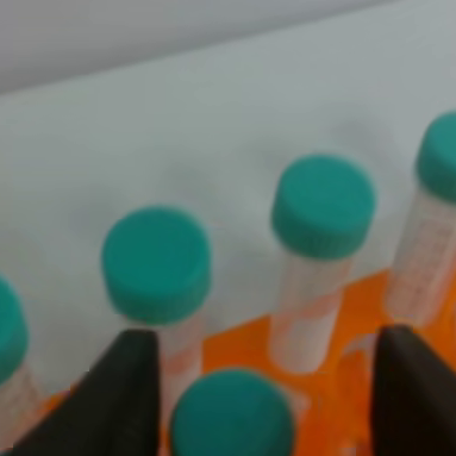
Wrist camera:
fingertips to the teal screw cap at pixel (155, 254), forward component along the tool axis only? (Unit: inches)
2.0
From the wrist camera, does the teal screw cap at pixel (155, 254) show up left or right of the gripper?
left
